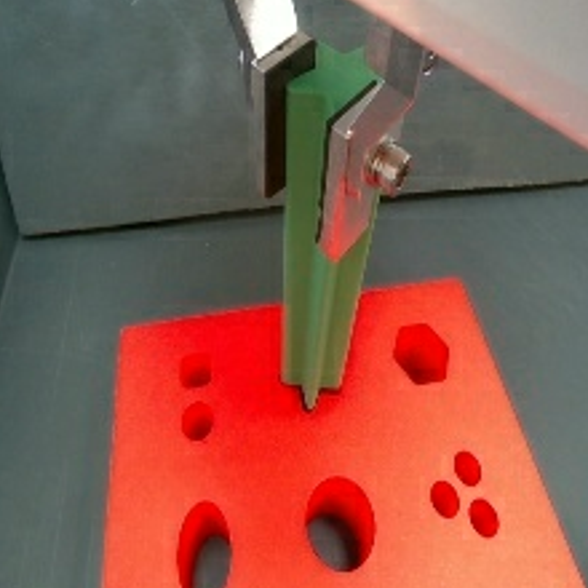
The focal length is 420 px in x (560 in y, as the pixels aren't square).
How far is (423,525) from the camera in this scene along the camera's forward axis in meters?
0.22

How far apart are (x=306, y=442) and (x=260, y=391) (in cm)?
3.5

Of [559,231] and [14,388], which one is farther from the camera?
[559,231]

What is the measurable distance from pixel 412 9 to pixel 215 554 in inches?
9.45

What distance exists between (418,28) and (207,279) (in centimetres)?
29.3

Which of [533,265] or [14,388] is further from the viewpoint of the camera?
[533,265]

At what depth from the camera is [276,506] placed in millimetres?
218

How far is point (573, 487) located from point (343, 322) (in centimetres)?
20.6

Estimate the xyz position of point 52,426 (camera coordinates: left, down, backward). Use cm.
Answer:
(16.7, 6.9, -28.3)

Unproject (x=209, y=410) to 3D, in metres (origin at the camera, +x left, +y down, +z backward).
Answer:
(0.049, 0.051, -0.244)

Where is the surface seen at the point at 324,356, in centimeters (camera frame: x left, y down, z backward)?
(-1.5, 2.3, -20.5)

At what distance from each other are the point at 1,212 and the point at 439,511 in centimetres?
37.5

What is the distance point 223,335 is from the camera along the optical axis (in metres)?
0.27

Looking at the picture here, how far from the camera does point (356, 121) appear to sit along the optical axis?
0.12 m

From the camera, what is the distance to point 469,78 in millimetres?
381

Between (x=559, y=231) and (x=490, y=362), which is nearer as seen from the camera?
(x=490, y=362)

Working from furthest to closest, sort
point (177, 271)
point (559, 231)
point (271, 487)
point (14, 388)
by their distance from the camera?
point (559, 231) > point (177, 271) > point (14, 388) > point (271, 487)

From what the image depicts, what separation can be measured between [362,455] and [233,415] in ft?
0.24

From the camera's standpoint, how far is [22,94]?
1.114 feet

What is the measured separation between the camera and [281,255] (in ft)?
1.20

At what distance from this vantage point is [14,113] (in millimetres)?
341

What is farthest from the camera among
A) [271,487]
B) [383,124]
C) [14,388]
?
[14,388]

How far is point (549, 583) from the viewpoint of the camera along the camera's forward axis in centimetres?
20.8
